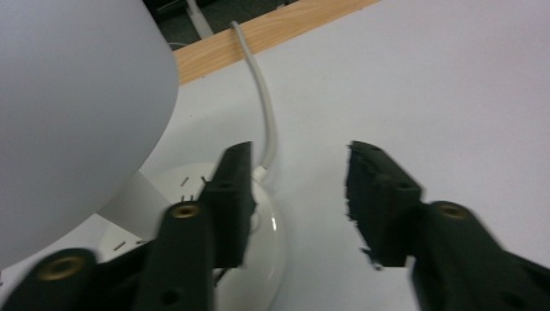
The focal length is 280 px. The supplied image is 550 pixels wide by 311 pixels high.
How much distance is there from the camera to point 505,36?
0.269m

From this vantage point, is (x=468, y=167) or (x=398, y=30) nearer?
(x=468, y=167)

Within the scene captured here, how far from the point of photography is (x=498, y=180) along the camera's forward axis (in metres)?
0.193

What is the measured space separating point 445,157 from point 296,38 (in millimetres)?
196

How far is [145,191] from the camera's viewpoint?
11.7 cm

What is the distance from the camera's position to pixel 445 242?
0.193 ft

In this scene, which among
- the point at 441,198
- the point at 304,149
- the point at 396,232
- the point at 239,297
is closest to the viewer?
the point at 396,232

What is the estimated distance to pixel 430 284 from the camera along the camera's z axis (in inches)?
2.48

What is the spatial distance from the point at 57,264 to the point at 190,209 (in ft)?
0.093

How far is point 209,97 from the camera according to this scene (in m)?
0.275

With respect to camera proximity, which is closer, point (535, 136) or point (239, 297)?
point (239, 297)

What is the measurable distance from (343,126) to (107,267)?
204 mm

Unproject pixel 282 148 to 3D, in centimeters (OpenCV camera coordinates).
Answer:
(0.7, -0.5, 23.2)

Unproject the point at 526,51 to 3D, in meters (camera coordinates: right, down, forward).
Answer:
(0.231, -0.095, 0.256)

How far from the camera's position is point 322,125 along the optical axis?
240mm

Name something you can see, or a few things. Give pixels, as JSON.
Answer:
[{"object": "shade", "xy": [71, 110]}]

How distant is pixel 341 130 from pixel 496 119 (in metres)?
0.120

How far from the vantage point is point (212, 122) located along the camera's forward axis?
25.7cm
